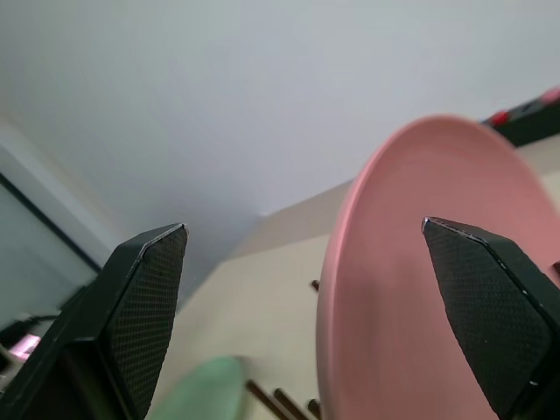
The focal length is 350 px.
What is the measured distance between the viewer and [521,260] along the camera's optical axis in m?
0.07

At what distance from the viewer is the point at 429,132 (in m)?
0.14

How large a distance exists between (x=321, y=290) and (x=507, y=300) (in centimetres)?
4.3

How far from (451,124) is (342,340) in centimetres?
11.2

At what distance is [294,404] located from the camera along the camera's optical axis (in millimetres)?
304

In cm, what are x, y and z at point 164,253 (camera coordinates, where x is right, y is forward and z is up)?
(-2.7, 8.3, -1.1)

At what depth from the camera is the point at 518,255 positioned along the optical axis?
7.1cm

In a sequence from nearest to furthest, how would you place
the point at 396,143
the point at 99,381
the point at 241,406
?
the point at 99,381 < the point at 396,143 < the point at 241,406

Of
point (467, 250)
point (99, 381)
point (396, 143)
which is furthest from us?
point (396, 143)

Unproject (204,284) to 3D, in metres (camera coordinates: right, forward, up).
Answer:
(-0.179, 0.866, -0.190)

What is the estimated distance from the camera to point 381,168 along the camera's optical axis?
0.12 metres

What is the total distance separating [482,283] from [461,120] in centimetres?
10.5

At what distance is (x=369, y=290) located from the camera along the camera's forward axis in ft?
0.32

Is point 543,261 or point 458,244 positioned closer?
point 458,244

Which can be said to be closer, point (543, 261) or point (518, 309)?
point (518, 309)

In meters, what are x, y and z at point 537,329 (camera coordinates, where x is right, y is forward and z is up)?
(0.047, 0.061, -0.022)

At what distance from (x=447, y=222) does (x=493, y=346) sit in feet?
0.11

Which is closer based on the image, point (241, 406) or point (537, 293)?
point (537, 293)

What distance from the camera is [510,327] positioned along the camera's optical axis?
6.6cm

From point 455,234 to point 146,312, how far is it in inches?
2.96

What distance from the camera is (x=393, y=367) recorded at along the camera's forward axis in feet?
0.30

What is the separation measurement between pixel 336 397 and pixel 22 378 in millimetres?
67

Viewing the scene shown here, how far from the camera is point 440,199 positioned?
14.7 centimetres
